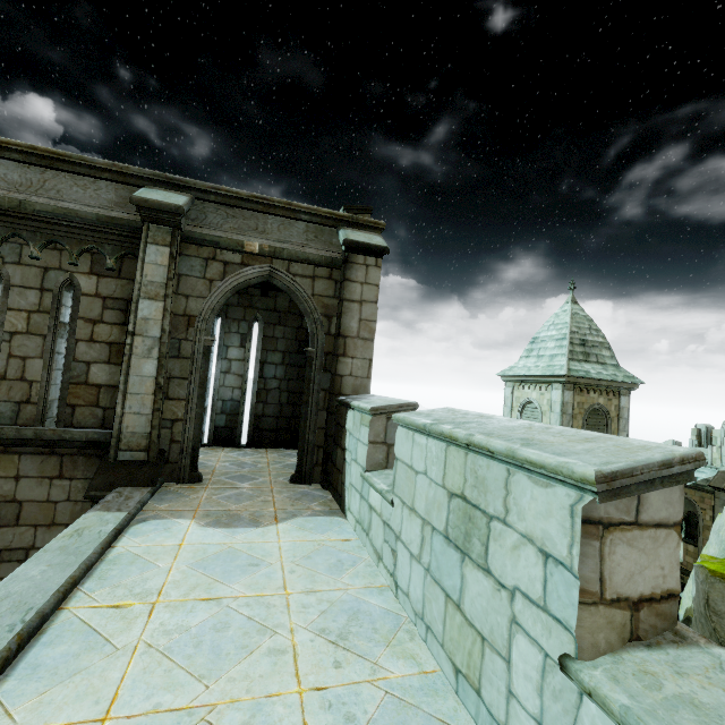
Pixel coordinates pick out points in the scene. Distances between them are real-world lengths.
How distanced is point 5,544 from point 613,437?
8.18 metres

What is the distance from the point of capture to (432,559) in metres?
2.82

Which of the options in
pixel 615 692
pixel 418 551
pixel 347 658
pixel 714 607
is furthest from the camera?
pixel 714 607

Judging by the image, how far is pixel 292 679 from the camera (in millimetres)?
2359

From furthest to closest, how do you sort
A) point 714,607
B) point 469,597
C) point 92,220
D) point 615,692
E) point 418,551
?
point 714,607 > point 92,220 > point 418,551 > point 469,597 > point 615,692

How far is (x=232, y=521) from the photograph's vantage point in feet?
15.6

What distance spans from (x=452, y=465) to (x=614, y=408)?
920 inches

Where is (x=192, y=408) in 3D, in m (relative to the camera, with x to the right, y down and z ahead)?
(-2.93, 0.79, 6.24)

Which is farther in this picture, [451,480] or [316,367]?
[316,367]

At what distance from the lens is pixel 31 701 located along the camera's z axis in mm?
2049

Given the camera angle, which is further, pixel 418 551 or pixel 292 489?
pixel 292 489

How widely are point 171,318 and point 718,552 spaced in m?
15.2

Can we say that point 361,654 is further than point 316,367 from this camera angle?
No

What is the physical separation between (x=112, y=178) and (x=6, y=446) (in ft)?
15.1

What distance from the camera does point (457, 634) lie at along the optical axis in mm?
2410

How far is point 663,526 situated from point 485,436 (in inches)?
37.7

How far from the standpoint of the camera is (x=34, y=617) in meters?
2.58

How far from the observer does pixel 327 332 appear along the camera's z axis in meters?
6.98

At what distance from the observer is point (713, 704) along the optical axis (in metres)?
1.34

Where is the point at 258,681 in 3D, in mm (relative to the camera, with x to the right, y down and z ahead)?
(-663, 2039, 2318)

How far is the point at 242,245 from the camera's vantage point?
6520 millimetres

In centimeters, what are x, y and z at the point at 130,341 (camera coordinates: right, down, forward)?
(-374, -34, 585)

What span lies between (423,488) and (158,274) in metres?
5.51
